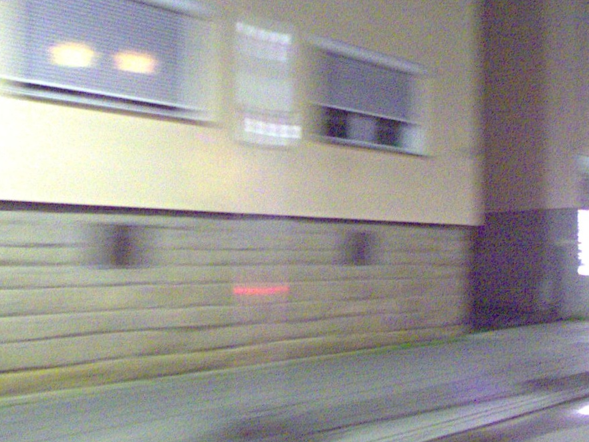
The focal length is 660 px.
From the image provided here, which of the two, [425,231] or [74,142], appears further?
[425,231]

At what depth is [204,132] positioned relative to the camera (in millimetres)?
7655

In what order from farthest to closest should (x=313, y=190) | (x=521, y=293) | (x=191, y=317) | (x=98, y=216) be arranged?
(x=521, y=293) > (x=313, y=190) > (x=191, y=317) > (x=98, y=216)

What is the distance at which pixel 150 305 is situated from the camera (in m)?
7.19

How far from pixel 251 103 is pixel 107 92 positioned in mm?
1781

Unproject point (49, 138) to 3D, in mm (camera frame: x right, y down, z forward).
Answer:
(-2384, -771, 6574)

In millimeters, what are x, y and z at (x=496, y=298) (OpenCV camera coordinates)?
(4495, 1670, 14618)

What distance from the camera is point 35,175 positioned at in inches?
255

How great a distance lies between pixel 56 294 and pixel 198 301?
1.60 m

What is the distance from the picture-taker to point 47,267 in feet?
21.6

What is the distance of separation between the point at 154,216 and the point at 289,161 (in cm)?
198

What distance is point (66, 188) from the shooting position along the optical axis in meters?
6.65

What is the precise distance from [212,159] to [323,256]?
206cm

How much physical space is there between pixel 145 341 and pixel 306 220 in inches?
102

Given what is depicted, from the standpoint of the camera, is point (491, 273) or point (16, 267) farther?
point (491, 273)

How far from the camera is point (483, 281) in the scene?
14.9 metres

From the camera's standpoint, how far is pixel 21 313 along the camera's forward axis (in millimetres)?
6378

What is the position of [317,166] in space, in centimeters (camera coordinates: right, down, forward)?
(30, -68, 870)

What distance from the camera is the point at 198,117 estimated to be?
7.52 m

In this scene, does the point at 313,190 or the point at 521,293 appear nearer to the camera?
the point at 313,190

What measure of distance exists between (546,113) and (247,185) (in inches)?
332

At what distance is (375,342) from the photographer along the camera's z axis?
9.27 meters

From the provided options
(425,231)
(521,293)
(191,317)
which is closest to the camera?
(191,317)
